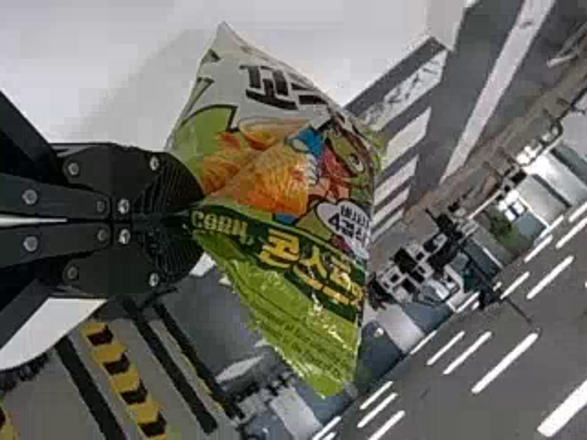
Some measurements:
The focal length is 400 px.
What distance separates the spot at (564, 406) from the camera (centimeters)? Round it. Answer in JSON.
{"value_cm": 327}
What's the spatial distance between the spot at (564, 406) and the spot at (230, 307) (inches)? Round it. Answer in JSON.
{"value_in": 123}
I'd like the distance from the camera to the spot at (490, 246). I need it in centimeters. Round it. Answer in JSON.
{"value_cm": 1298}
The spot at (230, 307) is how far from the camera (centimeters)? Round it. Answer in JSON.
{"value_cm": 391}
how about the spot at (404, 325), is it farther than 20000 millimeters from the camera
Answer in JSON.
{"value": false}
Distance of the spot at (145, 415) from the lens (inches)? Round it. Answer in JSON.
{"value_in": 83}
